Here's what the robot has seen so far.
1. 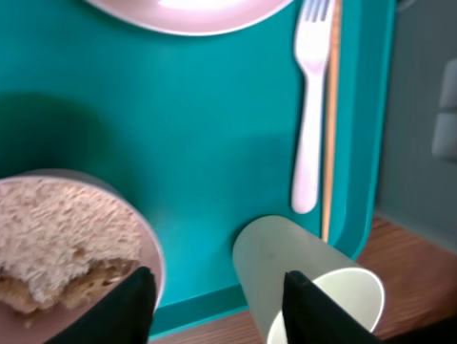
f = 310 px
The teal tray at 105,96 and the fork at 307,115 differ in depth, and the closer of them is the teal tray.
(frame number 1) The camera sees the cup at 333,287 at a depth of 194 millimeters.
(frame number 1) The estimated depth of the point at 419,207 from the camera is 222 millimeters.
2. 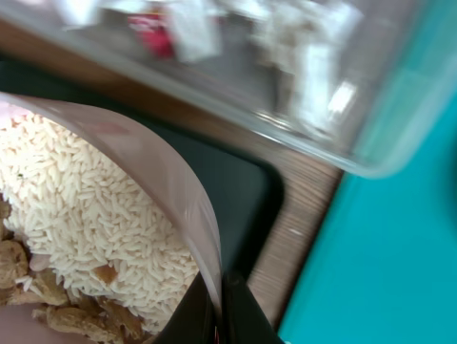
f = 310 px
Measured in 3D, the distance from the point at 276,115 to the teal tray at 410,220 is 151 millimeters.
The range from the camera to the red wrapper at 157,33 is 211 millimeters.
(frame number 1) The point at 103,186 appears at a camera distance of 162 millimeters.
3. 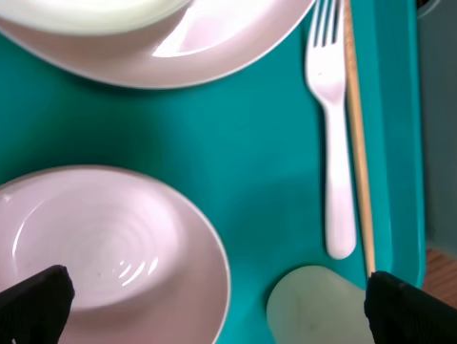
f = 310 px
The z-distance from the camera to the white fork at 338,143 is 191 millimeters.
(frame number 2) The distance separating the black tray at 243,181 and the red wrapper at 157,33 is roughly 132 millimeters.
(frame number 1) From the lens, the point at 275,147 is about 223 millimeters away.
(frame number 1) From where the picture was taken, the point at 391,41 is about 211 millimeters away.
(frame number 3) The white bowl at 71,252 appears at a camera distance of 164 millimeters.
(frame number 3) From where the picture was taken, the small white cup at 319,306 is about 168 millimeters away.
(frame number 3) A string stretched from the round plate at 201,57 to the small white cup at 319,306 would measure 144 millimeters.
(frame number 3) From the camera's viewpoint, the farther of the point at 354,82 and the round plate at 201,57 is the point at 354,82.
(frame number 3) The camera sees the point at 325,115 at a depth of 186 millimeters.
